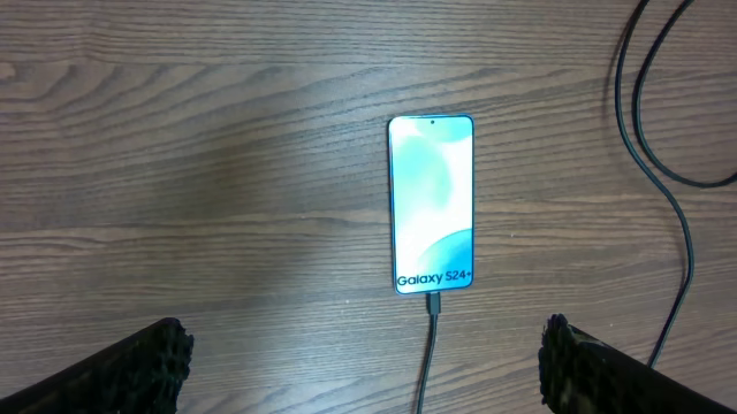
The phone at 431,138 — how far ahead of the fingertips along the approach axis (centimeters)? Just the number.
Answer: 24.2
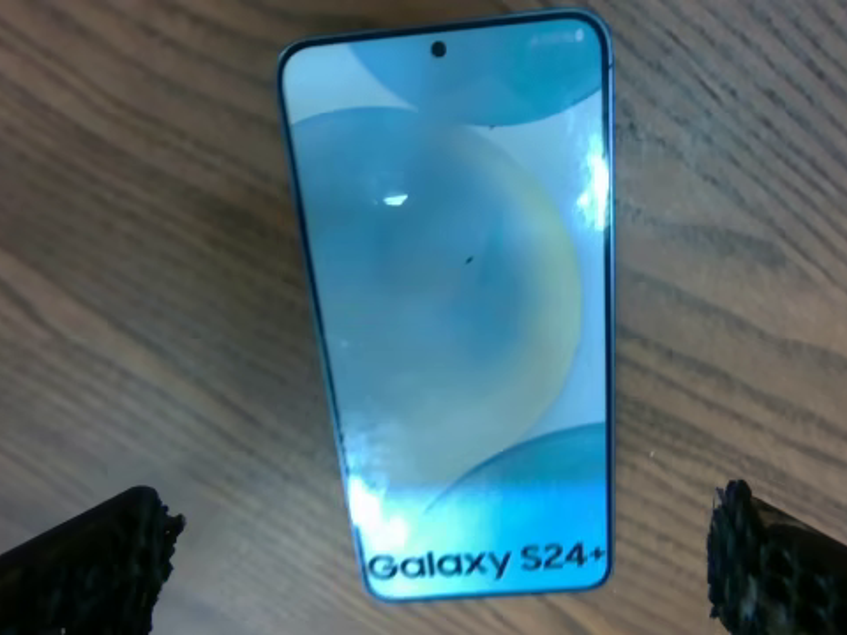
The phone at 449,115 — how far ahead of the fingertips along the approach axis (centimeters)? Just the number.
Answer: 6.7
